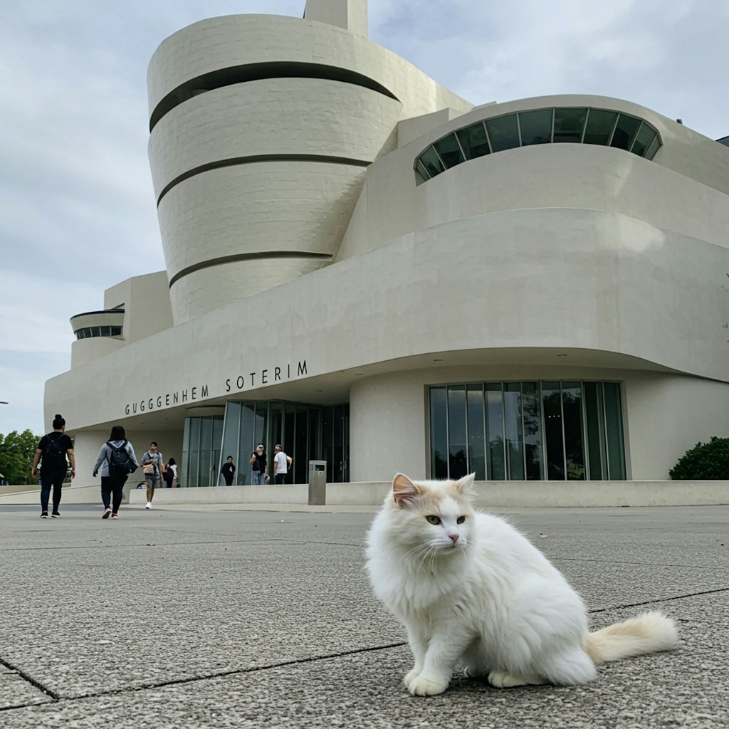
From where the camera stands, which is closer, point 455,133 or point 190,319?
point 455,133

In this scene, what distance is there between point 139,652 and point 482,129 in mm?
27618

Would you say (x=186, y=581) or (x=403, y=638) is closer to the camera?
(x=403, y=638)

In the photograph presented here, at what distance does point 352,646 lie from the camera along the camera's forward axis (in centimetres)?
267

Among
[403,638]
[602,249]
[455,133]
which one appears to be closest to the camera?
[403,638]

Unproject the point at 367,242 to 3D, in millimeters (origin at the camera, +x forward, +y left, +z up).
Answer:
(32625, -145, 5520)

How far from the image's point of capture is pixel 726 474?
22.8 metres

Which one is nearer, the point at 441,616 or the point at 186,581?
the point at 441,616

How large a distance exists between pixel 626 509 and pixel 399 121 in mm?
24152

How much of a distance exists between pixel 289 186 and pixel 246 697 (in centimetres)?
3443

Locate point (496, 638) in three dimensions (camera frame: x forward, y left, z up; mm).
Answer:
(2053, -376, -781)

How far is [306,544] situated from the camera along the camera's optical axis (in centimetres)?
785

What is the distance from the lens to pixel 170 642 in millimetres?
2713

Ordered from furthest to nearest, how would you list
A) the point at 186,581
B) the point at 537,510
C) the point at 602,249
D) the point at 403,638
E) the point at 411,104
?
the point at 411,104
the point at 602,249
the point at 537,510
the point at 186,581
the point at 403,638

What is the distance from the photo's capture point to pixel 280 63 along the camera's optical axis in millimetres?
35531

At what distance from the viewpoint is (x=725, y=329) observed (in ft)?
86.7

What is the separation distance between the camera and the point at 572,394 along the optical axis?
26109 millimetres

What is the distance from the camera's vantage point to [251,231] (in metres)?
35.5

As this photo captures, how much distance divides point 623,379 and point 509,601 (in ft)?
83.7

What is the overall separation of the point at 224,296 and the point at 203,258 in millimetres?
2614

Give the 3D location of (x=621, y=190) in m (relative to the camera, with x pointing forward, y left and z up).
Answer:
(26.44, -9.40, 6.38)

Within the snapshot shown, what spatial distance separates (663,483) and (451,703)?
21589 millimetres

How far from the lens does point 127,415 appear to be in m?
41.2
